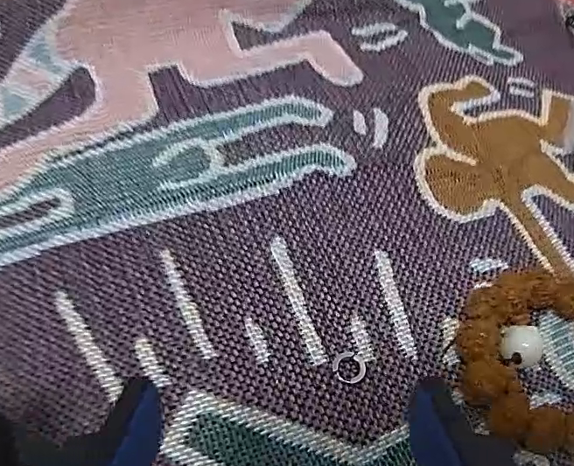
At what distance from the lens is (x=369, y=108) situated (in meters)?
0.31

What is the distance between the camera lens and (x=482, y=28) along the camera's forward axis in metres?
0.39

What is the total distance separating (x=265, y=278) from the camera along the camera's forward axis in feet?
0.75

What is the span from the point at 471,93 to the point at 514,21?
0.434 feet

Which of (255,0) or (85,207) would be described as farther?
(255,0)

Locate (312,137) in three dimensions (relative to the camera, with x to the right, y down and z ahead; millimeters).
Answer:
(14, -51, 283)

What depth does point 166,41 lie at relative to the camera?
12.53 inches

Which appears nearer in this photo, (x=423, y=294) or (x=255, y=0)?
(x=423, y=294)

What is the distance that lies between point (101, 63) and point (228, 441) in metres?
0.23

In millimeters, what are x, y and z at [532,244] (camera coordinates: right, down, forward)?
(127, 5, 259)

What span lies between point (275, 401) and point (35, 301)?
0.11 meters

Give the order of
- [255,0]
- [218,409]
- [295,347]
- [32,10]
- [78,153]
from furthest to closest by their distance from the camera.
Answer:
1. [255,0]
2. [32,10]
3. [78,153]
4. [295,347]
5. [218,409]

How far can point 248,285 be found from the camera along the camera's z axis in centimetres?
22.4

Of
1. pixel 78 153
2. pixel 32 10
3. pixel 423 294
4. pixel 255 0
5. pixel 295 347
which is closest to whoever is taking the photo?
pixel 295 347

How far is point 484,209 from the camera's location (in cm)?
26.9

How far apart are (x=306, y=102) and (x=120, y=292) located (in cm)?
15.6

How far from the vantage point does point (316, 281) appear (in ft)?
0.75

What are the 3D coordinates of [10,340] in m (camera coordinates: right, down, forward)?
(-0.111, 0.043, 0.193)

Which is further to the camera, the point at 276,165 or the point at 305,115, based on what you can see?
the point at 305,115

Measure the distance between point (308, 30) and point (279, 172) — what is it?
0.14m

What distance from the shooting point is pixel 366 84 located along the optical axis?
1.057ft

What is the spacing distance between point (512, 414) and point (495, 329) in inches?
1.48

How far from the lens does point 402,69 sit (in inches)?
13.29
